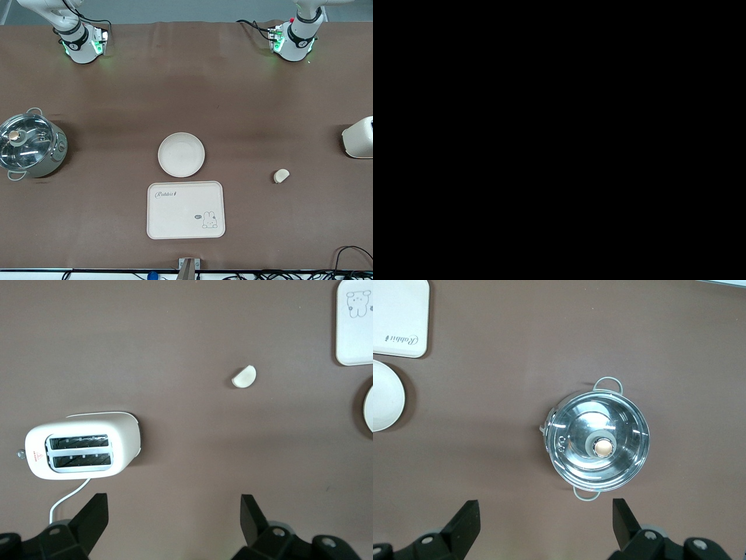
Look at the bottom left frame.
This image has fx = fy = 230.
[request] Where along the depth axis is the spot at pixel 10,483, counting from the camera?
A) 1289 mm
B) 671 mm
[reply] B
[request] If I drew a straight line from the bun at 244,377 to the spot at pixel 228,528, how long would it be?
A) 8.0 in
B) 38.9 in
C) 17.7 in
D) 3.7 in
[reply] C
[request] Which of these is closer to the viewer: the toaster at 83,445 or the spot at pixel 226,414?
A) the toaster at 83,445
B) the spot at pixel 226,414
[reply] A
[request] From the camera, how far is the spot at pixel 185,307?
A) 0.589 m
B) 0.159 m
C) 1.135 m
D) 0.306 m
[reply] A
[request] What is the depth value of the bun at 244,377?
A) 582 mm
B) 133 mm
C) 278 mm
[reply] A
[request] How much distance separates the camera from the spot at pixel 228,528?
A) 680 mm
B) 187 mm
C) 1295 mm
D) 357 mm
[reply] A
